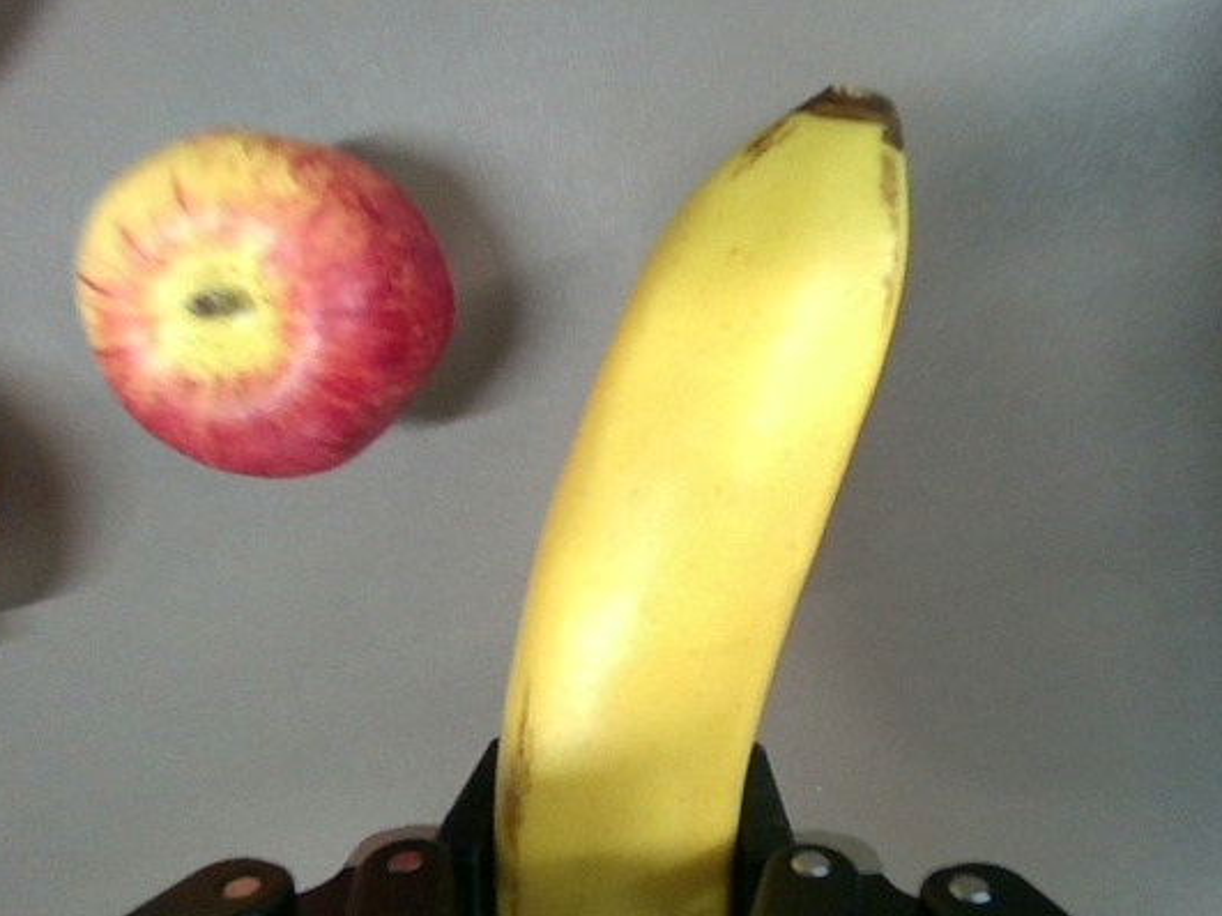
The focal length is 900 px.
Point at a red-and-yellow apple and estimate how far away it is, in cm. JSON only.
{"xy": [263, 302], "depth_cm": 17.7}
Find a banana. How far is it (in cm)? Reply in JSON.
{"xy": [698, 546], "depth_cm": 11.1}
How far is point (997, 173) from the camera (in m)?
0.221
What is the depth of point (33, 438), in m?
0.253
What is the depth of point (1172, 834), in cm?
27.4
